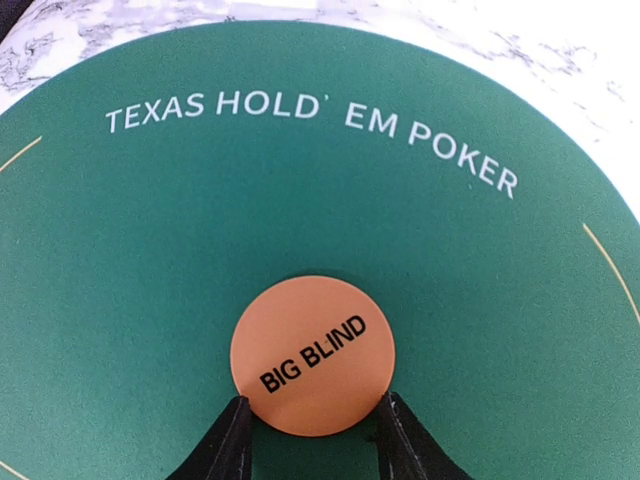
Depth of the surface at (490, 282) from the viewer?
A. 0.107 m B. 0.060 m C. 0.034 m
A. 0.107 m
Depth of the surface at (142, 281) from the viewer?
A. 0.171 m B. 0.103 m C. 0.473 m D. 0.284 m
B. 0.103 m
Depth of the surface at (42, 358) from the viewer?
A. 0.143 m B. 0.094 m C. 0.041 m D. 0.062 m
B. 0.094 m
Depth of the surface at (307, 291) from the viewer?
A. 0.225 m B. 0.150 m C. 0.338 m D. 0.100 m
D. 0.100 m
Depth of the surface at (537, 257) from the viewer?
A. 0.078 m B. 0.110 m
B. 0.110 m
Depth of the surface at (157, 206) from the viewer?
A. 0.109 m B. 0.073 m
A. 0.109 m
